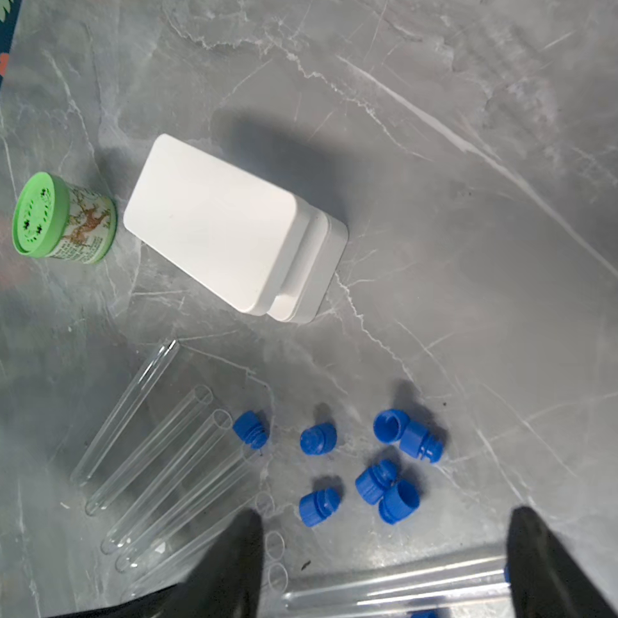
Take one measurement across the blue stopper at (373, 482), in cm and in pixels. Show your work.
True size ~ 2.3 cm
Endpoints: (362, 496), (392, 462)
Size in pixels = sqrt((392 - 362)**2 + (496 - 462)**2) = 45 px
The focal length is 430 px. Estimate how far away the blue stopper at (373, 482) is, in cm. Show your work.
Depth = focal length * true size / size in pixels = 430 * 2.3 / 45 = 22.0 cm
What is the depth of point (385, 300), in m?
0.251
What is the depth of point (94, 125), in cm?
44.3
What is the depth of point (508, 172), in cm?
22.8
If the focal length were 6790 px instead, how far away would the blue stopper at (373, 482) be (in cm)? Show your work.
Depth = focal length * true size / size in pixels = 6790 * 2.3 / 45 = 347.0 cm
